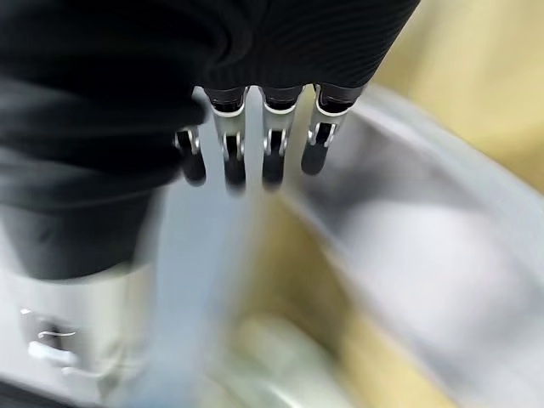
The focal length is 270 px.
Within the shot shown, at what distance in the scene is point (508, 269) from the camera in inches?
5.97

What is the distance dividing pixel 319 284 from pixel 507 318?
0.367 feet

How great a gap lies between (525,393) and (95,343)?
0.22 meters

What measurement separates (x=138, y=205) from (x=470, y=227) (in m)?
0.18

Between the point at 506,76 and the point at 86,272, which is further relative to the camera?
the point at 506,76

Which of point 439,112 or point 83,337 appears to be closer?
point 83,337

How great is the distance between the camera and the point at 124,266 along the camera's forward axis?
75 millimetres

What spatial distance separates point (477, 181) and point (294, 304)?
0.15 m

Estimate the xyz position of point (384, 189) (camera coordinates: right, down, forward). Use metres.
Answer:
(0.085, -0.018, 0.182)

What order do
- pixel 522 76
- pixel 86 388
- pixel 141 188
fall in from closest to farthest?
pixel 141 188
pixel 86 388
pixel 522 76

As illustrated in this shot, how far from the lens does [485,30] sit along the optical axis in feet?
0.50

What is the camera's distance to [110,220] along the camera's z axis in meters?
0.06

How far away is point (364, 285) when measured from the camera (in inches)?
7.50

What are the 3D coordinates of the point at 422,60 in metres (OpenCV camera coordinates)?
(0.105, -0.100, 0.172)

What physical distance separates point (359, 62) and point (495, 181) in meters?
0.14

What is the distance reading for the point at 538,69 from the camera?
0.464 feet

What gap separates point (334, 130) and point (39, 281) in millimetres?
122

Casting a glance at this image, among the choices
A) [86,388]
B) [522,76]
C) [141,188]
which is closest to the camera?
[141,188]

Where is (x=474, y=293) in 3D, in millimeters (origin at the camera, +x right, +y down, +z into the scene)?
(128, 45, 159)

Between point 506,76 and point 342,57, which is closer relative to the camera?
point 342,57

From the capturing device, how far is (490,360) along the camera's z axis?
0.16 m

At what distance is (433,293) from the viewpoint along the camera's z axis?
16.8cm

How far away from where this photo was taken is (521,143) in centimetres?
14.8
